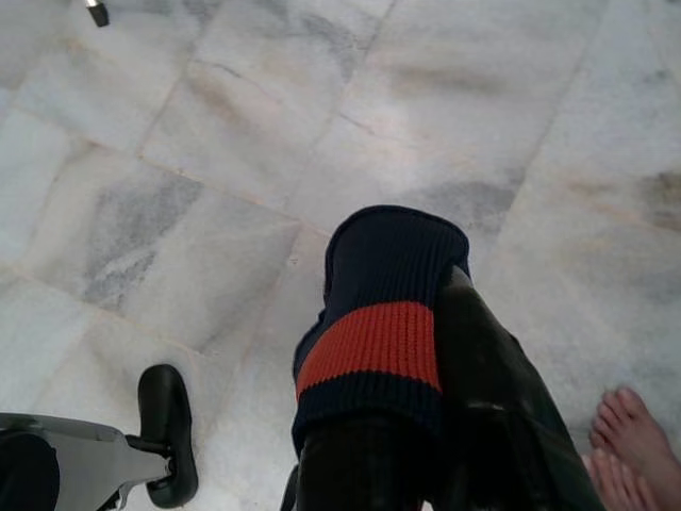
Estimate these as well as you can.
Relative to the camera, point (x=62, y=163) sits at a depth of 732 mm.
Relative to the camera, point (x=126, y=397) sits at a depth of 644 mm.
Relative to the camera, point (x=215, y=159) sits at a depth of 714 mm.
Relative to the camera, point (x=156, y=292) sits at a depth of 675 mm.
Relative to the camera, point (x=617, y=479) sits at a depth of 536 mm.
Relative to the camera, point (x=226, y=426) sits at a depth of 627 mm.
